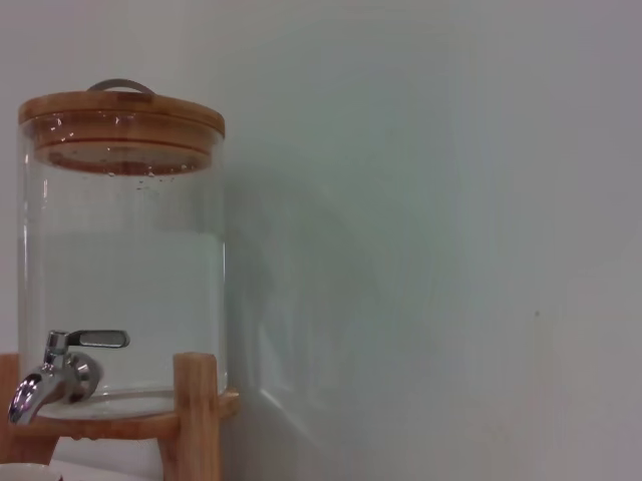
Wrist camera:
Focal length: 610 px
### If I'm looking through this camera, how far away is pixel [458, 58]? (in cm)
Its depth is about 46.4 cm.

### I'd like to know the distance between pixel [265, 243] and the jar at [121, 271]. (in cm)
Somewhere around 16.5 cm.

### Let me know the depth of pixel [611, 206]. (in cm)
Close to 41.4 cm.

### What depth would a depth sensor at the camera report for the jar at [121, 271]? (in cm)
Looks like 41.1 cm.

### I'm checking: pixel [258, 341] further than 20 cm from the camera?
yes

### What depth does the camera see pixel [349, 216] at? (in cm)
Its depth is about 51.1 cm.

